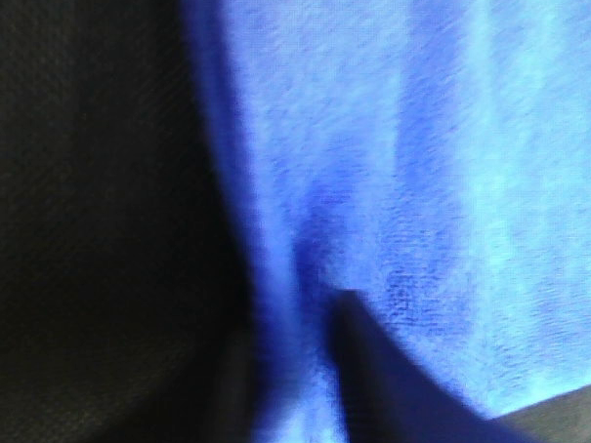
- Range to the point at (137, 33)? Measure in mm.
- around 92 mm
- Camera-to-point at (106, 44) range? Measure in mm.
- around 91 mm
- Tell me the distance between the point at (137, 33) and the point at (109, 107). Measure in mm.
- around 15 mm
- Report the depth value at the point at (355, 438). Measure in mm.
- around 95 mm
- Is the point at (96, 148) less than 70 mm away from where the picture was taken? (Y/N)
- N
